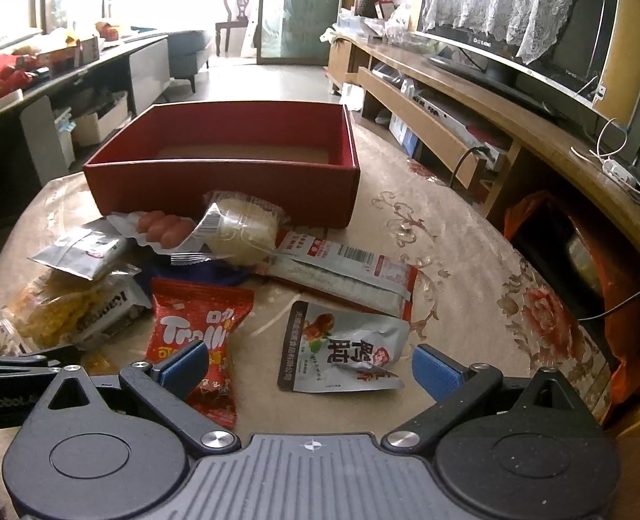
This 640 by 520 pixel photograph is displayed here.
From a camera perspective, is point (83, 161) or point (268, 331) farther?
point (83, 161)

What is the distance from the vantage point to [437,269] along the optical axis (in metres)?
0.287

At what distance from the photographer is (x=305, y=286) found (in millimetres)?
254

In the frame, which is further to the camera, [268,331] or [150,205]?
[150,205]

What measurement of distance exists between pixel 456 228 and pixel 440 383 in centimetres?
27.0

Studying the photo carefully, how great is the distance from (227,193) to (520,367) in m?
0.298

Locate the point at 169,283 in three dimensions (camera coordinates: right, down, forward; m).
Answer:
(-0.111, 0.016, 0.213)

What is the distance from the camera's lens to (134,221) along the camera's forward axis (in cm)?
25.0

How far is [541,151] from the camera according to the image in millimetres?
319

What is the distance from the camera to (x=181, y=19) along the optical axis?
2.497 meters

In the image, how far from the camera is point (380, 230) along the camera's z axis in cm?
31.7

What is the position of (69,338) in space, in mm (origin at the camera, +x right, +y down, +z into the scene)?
(-183, 55, 171)

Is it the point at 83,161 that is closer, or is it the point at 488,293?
the point at 488,293

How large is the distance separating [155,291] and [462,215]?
33.5 centimetres

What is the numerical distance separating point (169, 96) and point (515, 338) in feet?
6.270

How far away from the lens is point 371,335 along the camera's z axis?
0.702ft

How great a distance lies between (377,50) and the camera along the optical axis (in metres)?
0.733

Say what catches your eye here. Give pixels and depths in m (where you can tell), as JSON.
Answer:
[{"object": "television", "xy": [525, 40]}, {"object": "silver pouch", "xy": [342, 348], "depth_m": 0.212}, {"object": "wrapped yellow cake", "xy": [241, 230], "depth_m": 0.225}, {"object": "long striped pack", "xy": [347, 267], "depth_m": 0.266}, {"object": "sausage pack", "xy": [161, 230], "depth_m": 0.249}, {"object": "red Trolli bag", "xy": [195, 326], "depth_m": 0.206}]
